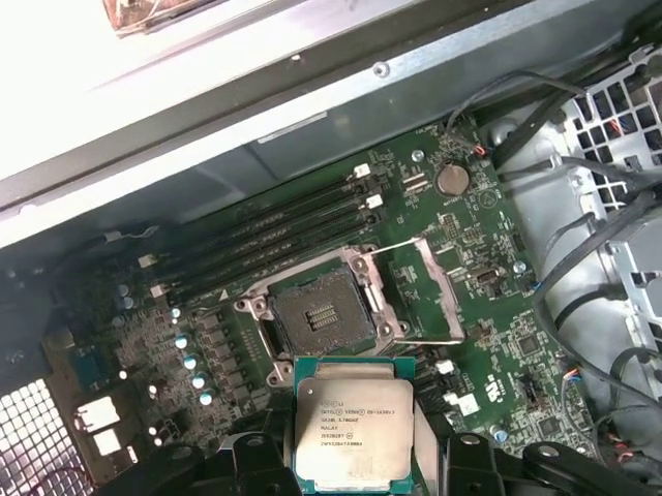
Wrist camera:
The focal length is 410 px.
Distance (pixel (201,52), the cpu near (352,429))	273mm
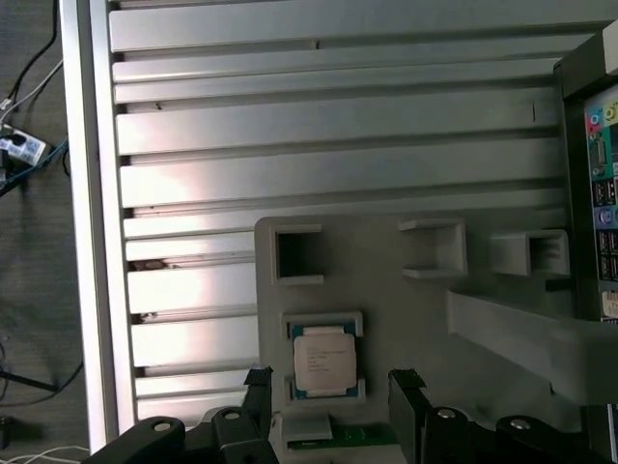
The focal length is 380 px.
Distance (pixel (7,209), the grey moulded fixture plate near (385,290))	1216mm
